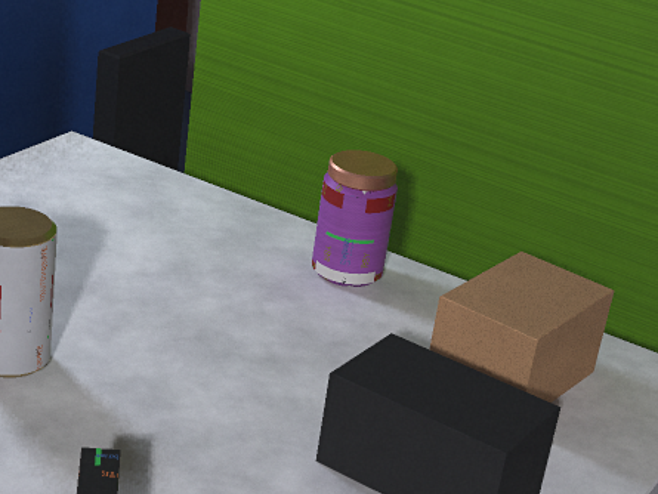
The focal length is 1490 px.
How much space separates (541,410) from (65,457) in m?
0.349

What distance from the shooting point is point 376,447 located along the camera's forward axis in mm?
1087

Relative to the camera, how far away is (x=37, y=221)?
45.41 inches

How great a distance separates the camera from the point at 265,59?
1.778 meters

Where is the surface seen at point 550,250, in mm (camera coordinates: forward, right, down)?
(1662, 247, 4)

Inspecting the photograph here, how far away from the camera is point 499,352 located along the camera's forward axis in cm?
119.9

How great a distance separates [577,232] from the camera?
5.375 ft

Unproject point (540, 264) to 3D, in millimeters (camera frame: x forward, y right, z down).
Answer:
(1300, 184, 15)

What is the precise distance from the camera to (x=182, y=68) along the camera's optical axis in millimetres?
2776

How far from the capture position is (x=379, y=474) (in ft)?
3.588

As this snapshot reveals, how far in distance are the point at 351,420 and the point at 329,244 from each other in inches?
12.31

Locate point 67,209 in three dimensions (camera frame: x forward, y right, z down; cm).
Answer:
(146.2, -25.6, -3.7)

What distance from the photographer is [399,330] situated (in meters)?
1.331

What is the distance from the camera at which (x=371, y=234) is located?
1.367 meters
